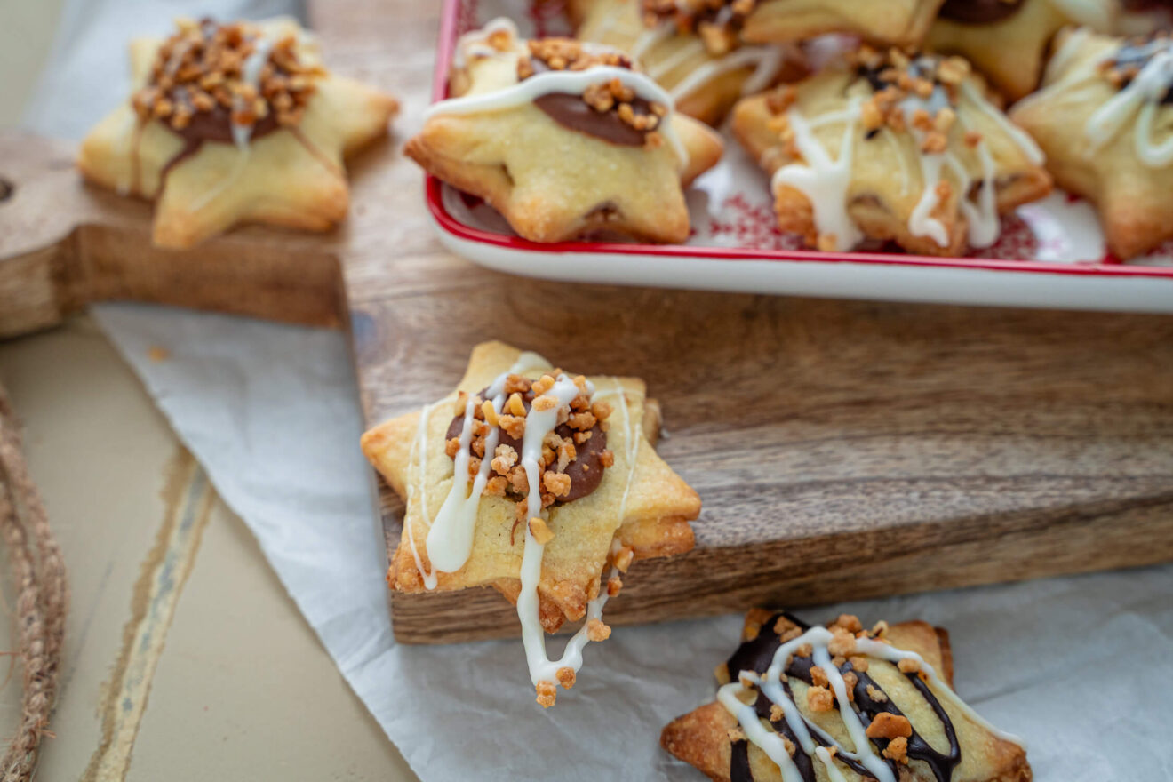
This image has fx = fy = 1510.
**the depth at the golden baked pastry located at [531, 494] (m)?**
Looks like 0.286 m.

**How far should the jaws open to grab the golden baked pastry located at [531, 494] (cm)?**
Somewhere near 6.1 cm.

